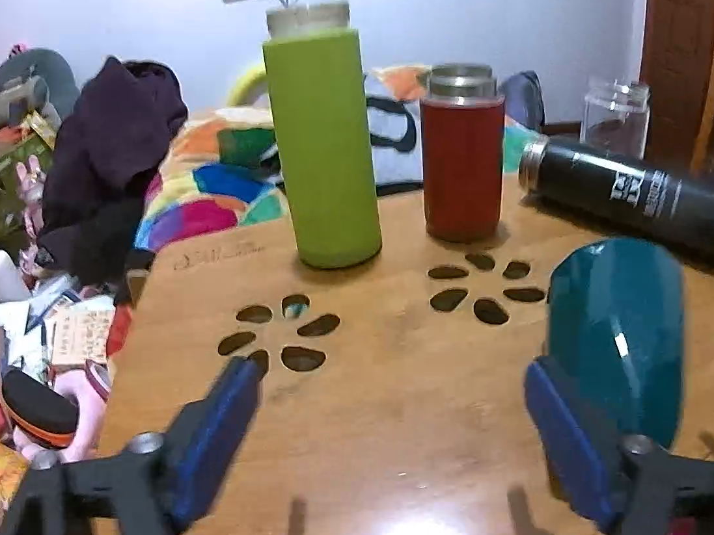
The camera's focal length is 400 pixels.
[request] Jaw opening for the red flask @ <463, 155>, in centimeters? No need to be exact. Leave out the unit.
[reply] 6
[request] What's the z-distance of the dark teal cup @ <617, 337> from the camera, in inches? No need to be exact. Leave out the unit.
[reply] 5
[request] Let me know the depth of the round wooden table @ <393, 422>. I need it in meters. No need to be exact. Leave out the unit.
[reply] 0.18
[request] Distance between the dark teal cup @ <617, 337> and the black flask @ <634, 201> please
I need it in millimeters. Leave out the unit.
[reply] 190
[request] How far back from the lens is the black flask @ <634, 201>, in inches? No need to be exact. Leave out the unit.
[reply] 11
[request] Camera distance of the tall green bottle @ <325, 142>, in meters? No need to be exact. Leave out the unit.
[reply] 0.24
